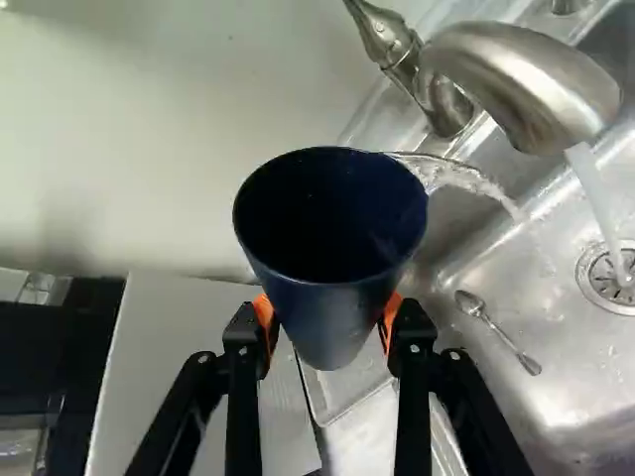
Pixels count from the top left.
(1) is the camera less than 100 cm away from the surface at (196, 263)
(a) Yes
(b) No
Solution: a
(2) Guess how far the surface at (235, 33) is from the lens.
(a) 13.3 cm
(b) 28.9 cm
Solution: b
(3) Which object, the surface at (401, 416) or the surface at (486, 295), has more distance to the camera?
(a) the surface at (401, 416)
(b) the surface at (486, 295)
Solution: b
